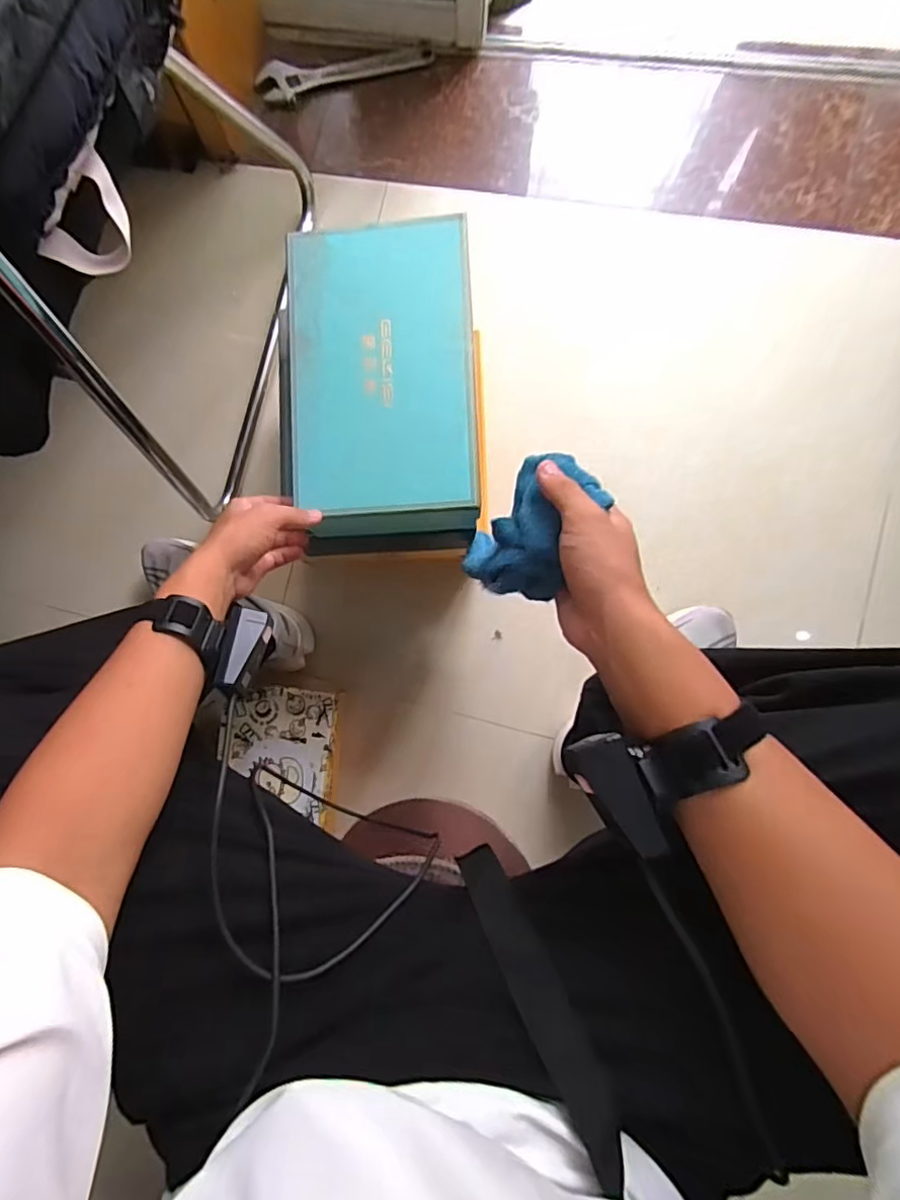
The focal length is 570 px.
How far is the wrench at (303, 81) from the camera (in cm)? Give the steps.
Opposite edges: (255, 79), (430, 64)
Physical size across the line of sight ≈ 29.2 cm
Size in pixels = √((430 − 255)² + (79 − 64)²) = 176 px
Distance from the camera = focal length × physical size / size in pixels = 570 × 29.2 / 176 = 94.6 cm
